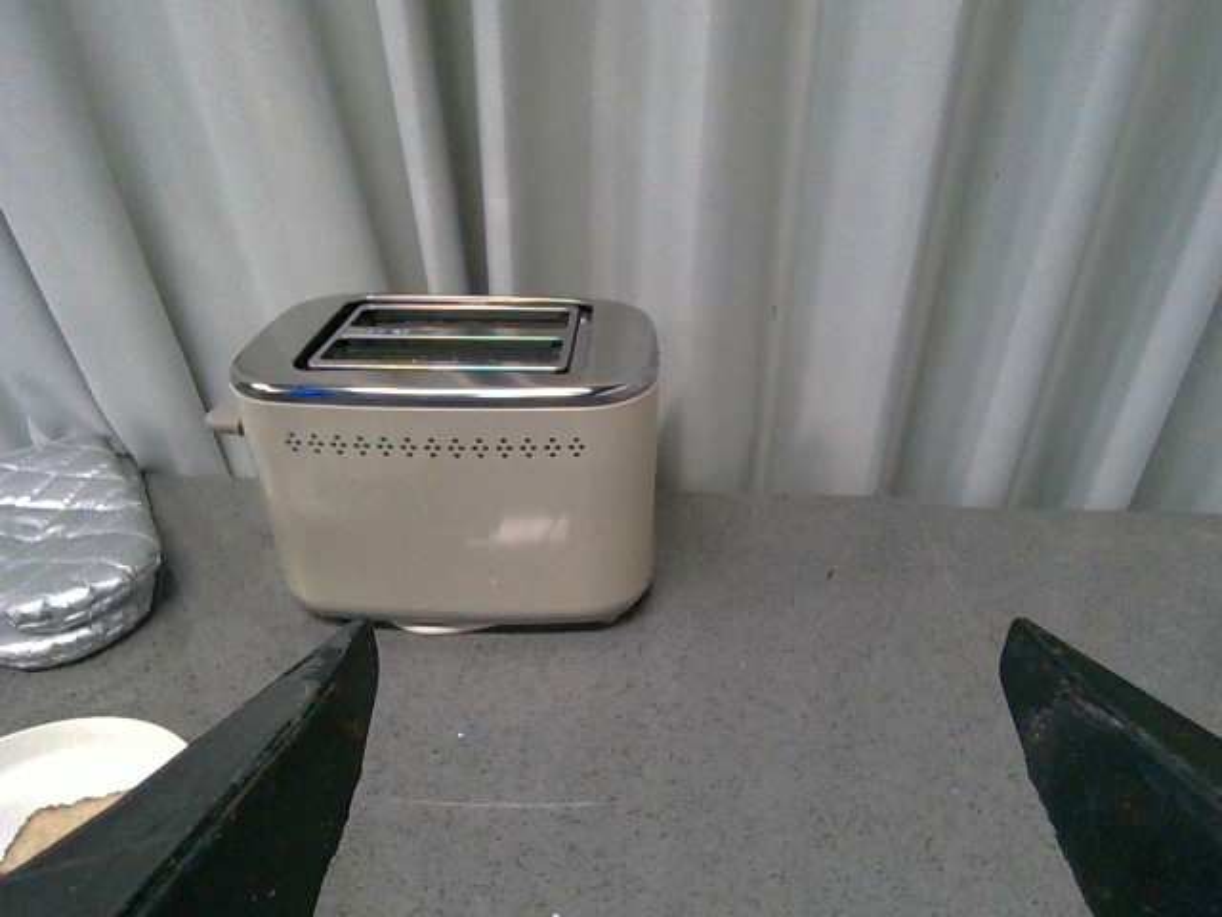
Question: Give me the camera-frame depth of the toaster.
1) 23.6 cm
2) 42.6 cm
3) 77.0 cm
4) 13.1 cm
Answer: 2

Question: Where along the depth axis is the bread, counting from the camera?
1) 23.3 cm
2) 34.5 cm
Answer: 2

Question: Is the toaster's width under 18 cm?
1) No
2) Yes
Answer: 1

